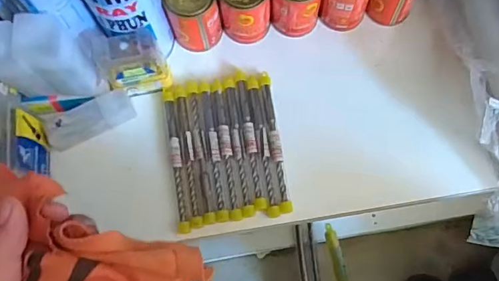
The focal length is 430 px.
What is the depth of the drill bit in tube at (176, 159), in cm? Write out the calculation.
Edge pixels: (168, 86), (185, 234)
Real size ≈ 16.0 cm
Apparent size = √((185 - 168)² + (234 - 86)²) = 149 px
Distance from the camera = focal length · real size / apparent size = 430 · 16.0 / 149 = 46.2 cm
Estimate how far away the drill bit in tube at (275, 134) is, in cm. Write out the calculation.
Edge pixels: (262, 72), (286, 213)
Real size ≈ 15.7 cm
Apparent size = √((286 - 262)² + (213 - 72)²) = 143 px
Distance from the camera = focal length · real size / apparent size = 430 · 15.7 / 143 = 47.2 cm
